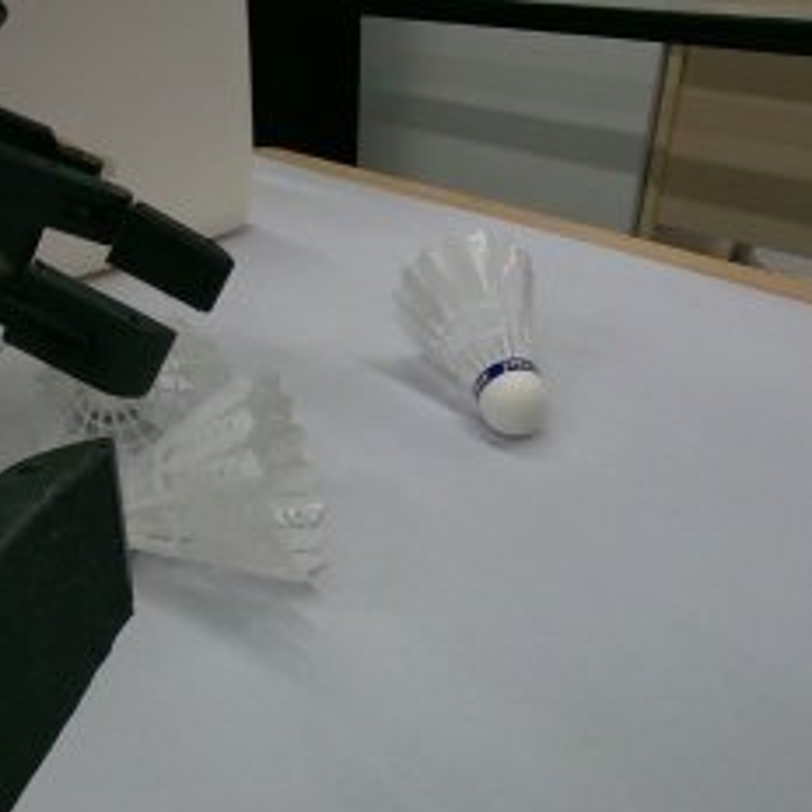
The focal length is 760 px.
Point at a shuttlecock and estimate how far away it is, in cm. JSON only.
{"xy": [463, 295], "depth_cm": 29.9}
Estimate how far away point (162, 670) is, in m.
0.192
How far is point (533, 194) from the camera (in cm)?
161.2
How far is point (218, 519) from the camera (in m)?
0.211
